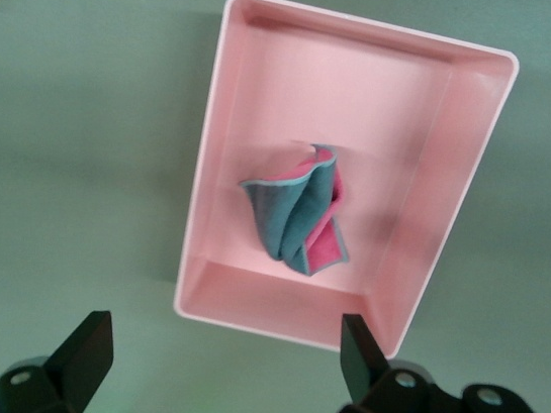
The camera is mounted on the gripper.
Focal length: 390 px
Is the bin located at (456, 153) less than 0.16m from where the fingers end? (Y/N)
N.

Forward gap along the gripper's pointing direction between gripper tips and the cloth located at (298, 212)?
Approximately 0.245m.

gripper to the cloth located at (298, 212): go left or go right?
The cloth located at (298, 212)? right.

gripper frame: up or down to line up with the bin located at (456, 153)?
Go up.

